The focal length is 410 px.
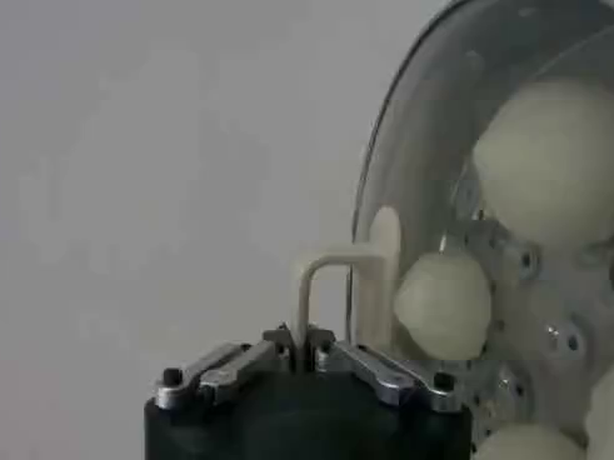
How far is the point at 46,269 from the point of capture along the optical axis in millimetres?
503

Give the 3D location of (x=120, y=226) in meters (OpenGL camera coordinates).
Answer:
(-0.237, 0.004, -0.507)

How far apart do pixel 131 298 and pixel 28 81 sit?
0.955 ft

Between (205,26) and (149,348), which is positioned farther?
(149,348)

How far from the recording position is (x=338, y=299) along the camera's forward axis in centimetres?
56.5

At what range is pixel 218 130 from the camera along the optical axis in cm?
50.5

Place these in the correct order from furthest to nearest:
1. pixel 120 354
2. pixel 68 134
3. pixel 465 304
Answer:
pixel 120 354
pixel 68 134
pixel 465 304

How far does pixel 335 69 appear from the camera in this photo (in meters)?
0.51

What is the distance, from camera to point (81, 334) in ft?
1.71

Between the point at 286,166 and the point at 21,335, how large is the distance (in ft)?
1.35

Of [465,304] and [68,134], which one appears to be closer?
[465,304]

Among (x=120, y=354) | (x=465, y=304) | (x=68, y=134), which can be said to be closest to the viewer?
(x=465, y=304)

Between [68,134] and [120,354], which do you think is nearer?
[68,134]

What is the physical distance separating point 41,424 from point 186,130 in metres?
0.44

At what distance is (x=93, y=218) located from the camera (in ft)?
1.64

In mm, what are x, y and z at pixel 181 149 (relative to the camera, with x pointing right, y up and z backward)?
(-155, 100, -502)

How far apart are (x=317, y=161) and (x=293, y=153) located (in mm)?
32

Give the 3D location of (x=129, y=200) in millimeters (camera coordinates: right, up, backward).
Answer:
(-224, 37, -503)

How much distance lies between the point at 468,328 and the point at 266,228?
320mm

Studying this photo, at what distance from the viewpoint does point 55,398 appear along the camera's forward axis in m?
0.53

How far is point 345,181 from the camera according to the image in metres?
0.54

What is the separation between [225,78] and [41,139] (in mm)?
236

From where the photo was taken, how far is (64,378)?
0.53 m
